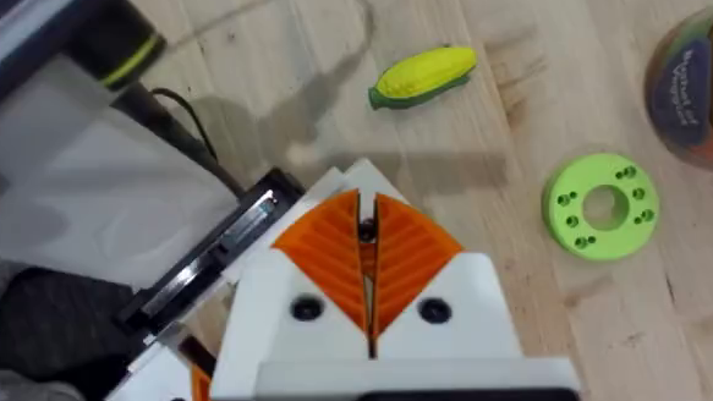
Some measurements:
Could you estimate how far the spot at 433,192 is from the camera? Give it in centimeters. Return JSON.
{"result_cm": 38.4}
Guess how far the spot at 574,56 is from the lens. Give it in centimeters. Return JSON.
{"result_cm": 37.2}
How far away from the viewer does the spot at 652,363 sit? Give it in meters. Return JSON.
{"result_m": 0.394}
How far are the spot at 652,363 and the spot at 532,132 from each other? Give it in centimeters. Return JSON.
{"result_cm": 23.0}
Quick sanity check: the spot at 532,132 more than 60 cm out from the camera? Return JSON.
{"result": false}
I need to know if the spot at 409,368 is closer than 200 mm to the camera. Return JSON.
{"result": true}
